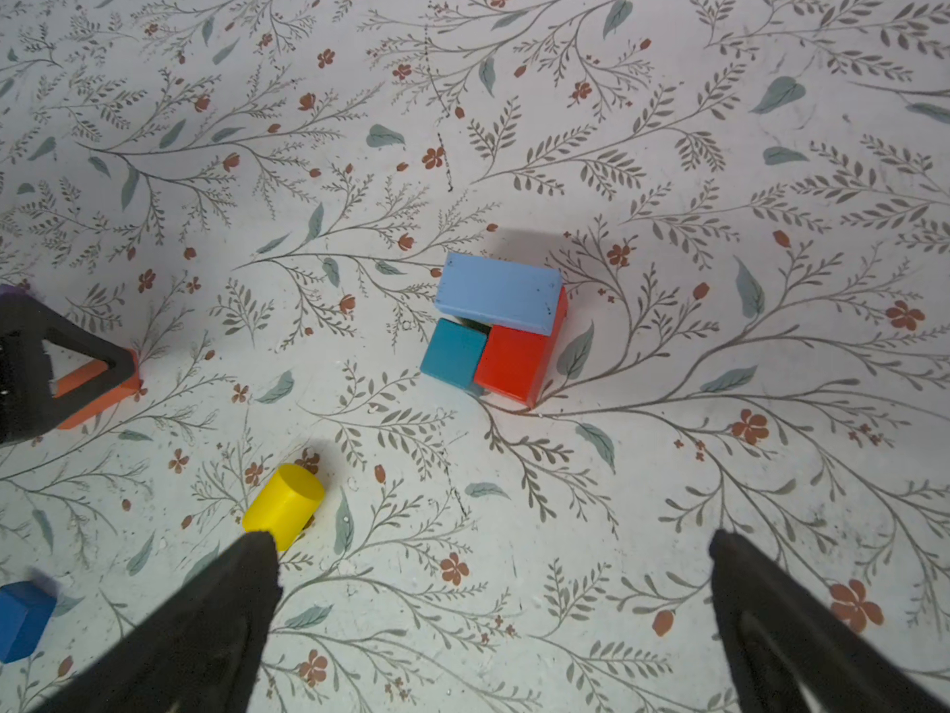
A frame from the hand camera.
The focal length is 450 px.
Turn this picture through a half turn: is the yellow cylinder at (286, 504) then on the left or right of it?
right
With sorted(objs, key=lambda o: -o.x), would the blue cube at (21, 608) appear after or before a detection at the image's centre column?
after
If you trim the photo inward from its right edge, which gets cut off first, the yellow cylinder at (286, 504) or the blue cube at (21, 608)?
the yellow cylinder
